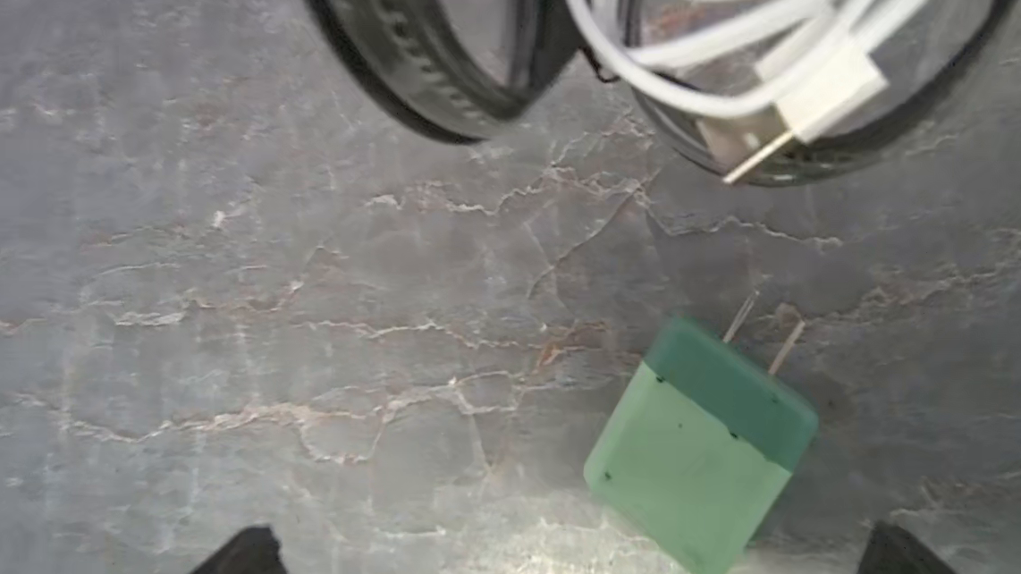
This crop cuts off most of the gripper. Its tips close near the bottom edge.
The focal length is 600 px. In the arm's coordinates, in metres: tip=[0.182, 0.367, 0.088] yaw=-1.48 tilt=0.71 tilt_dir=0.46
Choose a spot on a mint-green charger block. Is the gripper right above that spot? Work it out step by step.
Mint-green charger block: at (696, 454)
Going straight down, the gripper lands at: (637, 489)
Offset right in the picture ~ 0.015 m
Offset up in the picture ~ 0.009 m
Picture right, in the arm's axes = (cos(yaw), sin(yaw)) = (cos(-1.48), sin(-1.48)) = (0.091, -0.996)
Picture up, in the arm's axes = (-sin(yaw), cos(yaw)) = (0.996, 0.091)
Move = offset right * picture right + offset up * picture up = 0.015 * (0.091, -0.996) + 0.009 * (0.996, 0.091) = (0.010, -0.014) m
Target = tip + move = (0.182, 0.367) + (0.010, -0.014) = (0.192, 0.353) m
Distance to move = sqrt(0.010**2 + (-0.014)**2) = 0.017 m
Lined up (within 0.02 m)? 0.017 < 0.02, so yes
